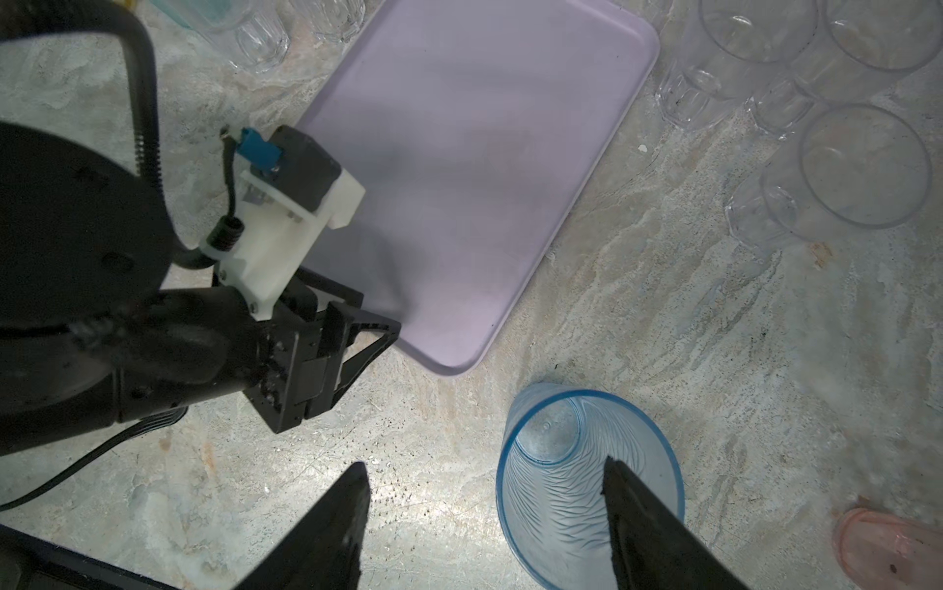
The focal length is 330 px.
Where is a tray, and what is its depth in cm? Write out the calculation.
Pixel: (469, 107)
Opposite edges: (332, 76), (567, 212)
Apparent size = √((567 − 332)² + (212 − 76)²) = 272 px
Real size ≈ 27.7 cm
Distance = focal length × real size / apparent size = 330 × 27.7 / 272 = 33.6 cm
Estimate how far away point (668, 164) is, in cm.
31.8
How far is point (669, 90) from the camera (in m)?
0.307
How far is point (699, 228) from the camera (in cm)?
30.7
